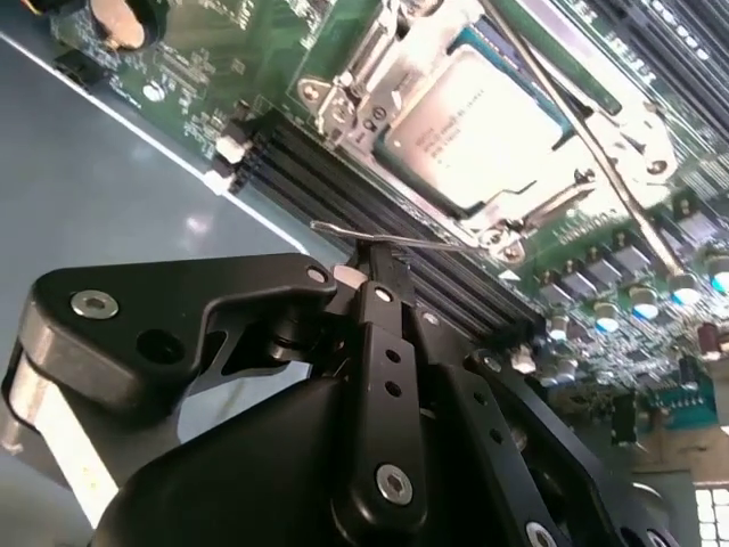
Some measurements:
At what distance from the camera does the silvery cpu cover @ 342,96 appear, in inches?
Around 5.7 in.
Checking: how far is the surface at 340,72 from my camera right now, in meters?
Around 0.143 m.
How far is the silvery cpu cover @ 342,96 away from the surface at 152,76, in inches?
Around 3.2 in.
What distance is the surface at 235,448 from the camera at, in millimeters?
Around 63 mm.
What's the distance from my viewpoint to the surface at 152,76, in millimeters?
Around 171 mm.
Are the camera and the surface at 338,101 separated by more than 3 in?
Yes.
